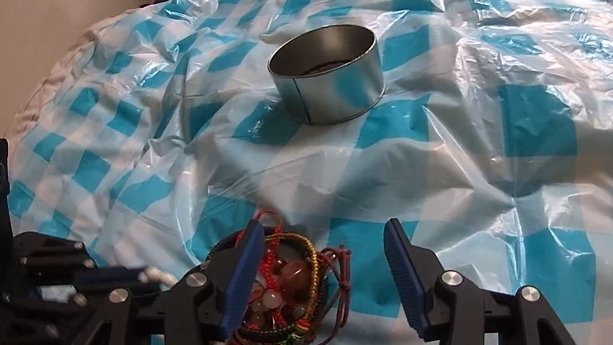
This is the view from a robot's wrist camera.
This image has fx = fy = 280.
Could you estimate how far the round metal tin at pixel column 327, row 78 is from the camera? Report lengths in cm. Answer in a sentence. From the lens, the round metal tin at pixel column 327, row 78 is about 20.2 cm away.
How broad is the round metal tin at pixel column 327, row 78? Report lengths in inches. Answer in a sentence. The real width of the round metal tin at pixel column 327, row 78 is roughly 3.6 in.
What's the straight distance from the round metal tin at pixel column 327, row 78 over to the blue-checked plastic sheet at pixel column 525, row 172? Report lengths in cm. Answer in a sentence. The Euclidean distance from the round metal tin at pixel column 327, row 78 to the blue-checked plastic sheet at pixel column 525, row 172 measures 15.4 cm.
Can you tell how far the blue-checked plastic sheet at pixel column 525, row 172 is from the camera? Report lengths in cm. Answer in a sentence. The distance from the camera to the blue-checked plastic sheet at pixel column 525, row 172 is 14.0 cm.
